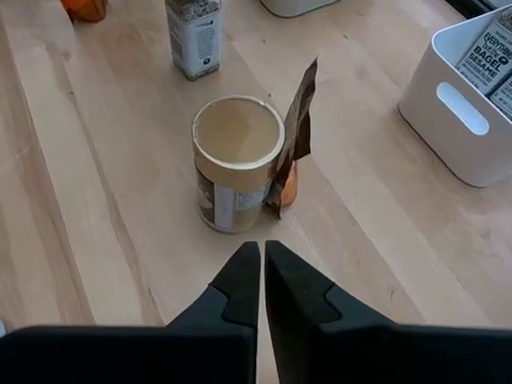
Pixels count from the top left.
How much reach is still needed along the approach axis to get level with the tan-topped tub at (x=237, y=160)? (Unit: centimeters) 10.6 centimeters
